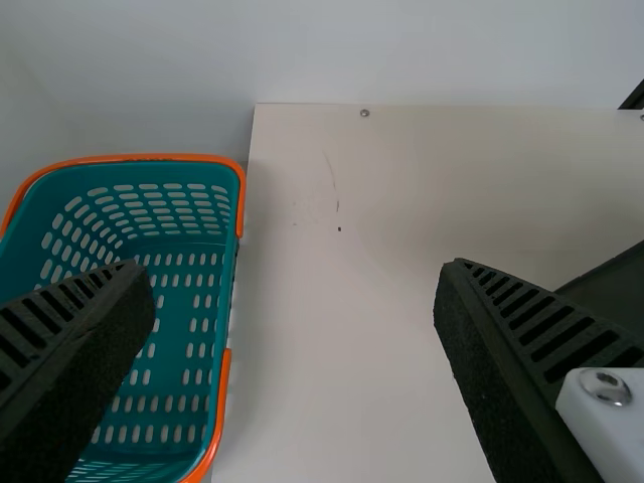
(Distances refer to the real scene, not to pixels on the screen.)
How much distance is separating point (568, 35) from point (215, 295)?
2.007 ft

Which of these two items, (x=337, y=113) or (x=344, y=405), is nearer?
(x=344, y=405)

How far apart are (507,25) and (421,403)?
1.567 feet

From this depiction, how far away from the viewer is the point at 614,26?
50.3 centimetres

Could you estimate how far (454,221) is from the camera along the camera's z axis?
1.691ft

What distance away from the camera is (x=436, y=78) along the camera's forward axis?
0.577 m

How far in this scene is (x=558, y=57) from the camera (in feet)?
1.783

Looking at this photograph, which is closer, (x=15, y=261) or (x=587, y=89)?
(x=15, y=261)

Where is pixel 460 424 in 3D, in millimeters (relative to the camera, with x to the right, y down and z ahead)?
(142, 194, 401)

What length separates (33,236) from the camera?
0.459m

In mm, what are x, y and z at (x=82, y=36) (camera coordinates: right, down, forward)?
(-325, -268, 525)

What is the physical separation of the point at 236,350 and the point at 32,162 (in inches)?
17.77

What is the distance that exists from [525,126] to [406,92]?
191 mm

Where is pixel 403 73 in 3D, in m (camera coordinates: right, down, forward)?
(0.118, -0.235, 0.570)

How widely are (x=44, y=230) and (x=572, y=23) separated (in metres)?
0.716

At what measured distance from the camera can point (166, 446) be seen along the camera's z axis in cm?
48.6

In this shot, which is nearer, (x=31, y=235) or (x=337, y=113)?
(x=31, y=235)

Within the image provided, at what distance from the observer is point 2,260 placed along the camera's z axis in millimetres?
413

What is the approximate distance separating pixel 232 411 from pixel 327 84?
45.9 centimetres

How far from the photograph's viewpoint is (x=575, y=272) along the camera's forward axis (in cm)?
48.3

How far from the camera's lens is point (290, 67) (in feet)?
1.850
